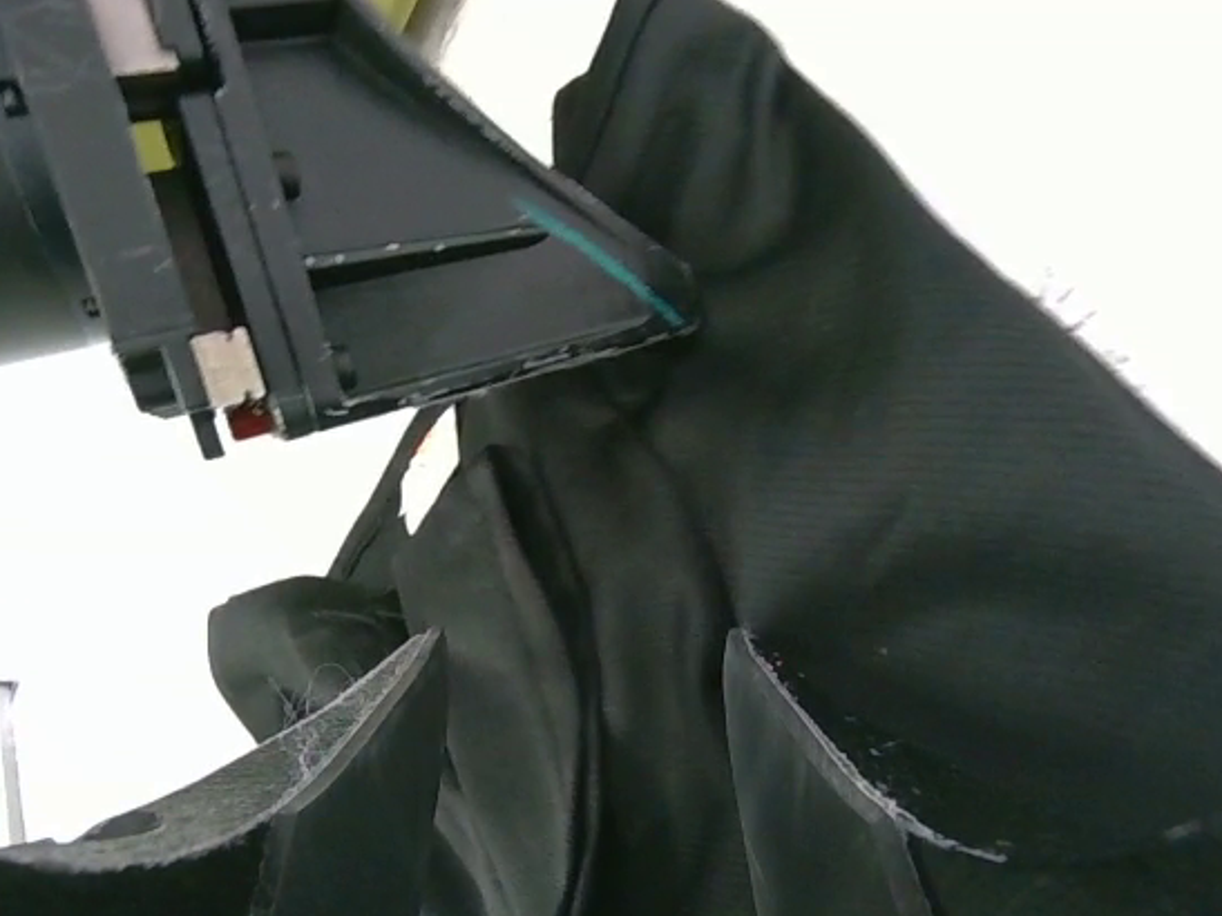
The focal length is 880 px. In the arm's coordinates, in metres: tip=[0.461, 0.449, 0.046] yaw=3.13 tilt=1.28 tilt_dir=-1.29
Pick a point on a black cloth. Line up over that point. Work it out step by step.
Black cloth: pixel (1026, 608)
Going straight down, the gripper lands at: (664, 668)
Error right in the picture ≈ 0.064 m
Error up in the picture ≈ 0.002 m
Picture right, in the arm's axes = (cos(yaw), sin(yaw)) = (cos(3.13), sin(3.13)) = (-1.000, 0.012)
Picture up, in the arm's axes = (-sin(yaw), cos(yaw)) = (-0.012, -1.000)
Move = error right × picture right + error up × picture up = 0.064 × (-1.000, 0.012) + 0.002 × (-0.012, -1.000) = (-0.064, -0.001) m
New position = tip + move = (0.461, 0.449) + (-0.064, -0.001) = (0.397, 0.448) m
Distance to move = √((-0.064)² + (-0.001)²) = 0.064 m
Lined up already (within 0.02 m)? 0.064 ≥ 0.02, so no
